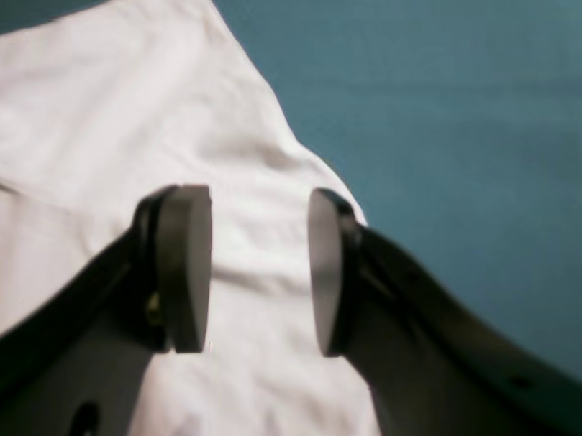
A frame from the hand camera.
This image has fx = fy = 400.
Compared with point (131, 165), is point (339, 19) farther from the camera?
yes

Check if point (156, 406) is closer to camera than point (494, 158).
yes

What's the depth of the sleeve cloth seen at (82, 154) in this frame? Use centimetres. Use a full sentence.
The distance from the camera to the sleeve cloth seen at (82, 154) is 21.1 centimeters.

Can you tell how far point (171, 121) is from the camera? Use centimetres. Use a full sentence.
Point (171, 121) is at a depth of 21.6 centimeters.

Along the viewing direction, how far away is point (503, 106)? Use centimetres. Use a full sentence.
Measured from the camera, point (503, 106) is 21.8 centimeters away.

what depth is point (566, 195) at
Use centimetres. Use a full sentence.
From where the picture was taken, point (566, 195) is about 19.6 centimeters away.

